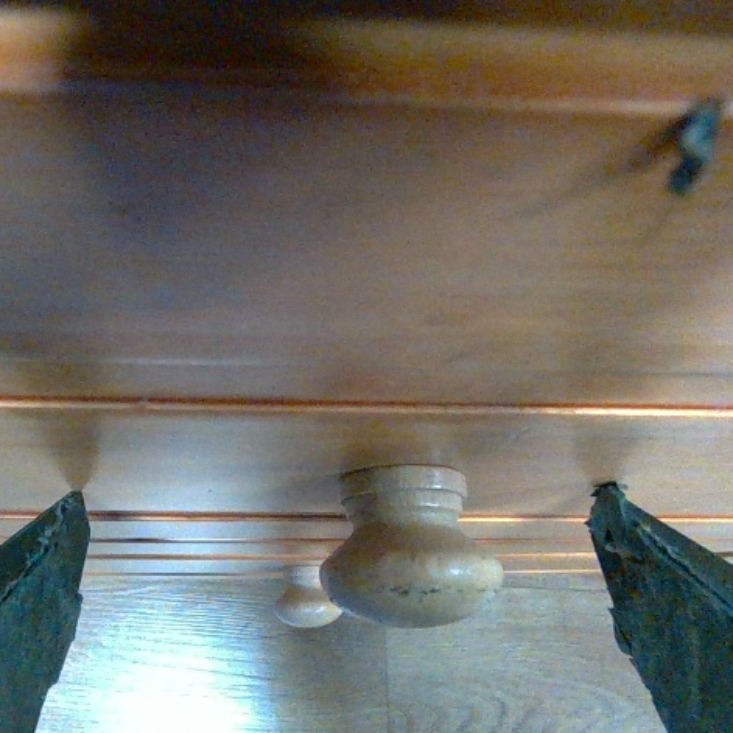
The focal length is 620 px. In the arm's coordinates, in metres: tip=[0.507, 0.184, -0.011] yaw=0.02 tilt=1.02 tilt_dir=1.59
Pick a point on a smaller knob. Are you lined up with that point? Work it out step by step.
Smaller knob: at (307, 607)
Going straight down, the gripper lands at: (326, 505)
Error right in the image: about 0.005 m (measured in the arm's xy plane; from this camera angle, the point appears left of the landing spot)
Error up in the image: about 0.002 m
Image right, in the arm's axes = (cos(yaw), sin(yaw)) = (cos(0.02), sin(0.02)) = (1.000, 0.020)
Image up, in the arm's axes = (-sin(yaw), cos(yaw)) = (-0.020, 1.000)
Move = error right * image right + error up * image up = 0.005 * (1.000, 0.020) + 0.002 * (-0.020, 1.000) = (0.005, 0.002) m
Target = tip + move = (0.507, 0.184) + (0.005, 0.002) = (0.512, 0.186) m
Length of the move = sqrt(0.005^2 + 0.002^2) = 0.005 m
Lined up (within 0.02 m)? 0.005 < 0.02, so yes
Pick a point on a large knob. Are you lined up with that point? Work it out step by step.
Large knob: at (410, 548)
Going straight down, the gripper lands at: (326, 505)
Error right in the image: about 0.010 m
Error up in the image: about -0.010 m
Image right, in the arm's axes = (cos(yaw), sin(yaw)) = (cos(0.02), sin(0.02)) = (1.000, 0.020)
Image up, in the arm's axes = (-sin(yaw), cos(yaw)) = (-0.020, 1.000)
Move = error right * image right + error up * image up = 0.010 * (1.000, 0.020) + (-0.010) * (-0.020, 1.000) = (0.010, -0.010) m
Target = tip + move = (0.507, 0.184) + (0.010, -0.010) = (0.517, 0.174) m
Length of the move = sqrt(0.010^2 + (-0.010)^2) = 0.014 m
Lined up (within 0.02 m)? 0.014 < 0.02, so yes
